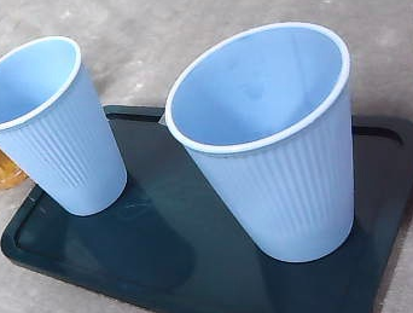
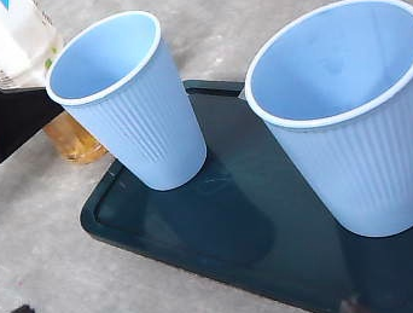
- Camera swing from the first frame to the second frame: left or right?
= left
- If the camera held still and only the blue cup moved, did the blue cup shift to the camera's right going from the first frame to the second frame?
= yes
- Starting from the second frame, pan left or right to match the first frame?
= right
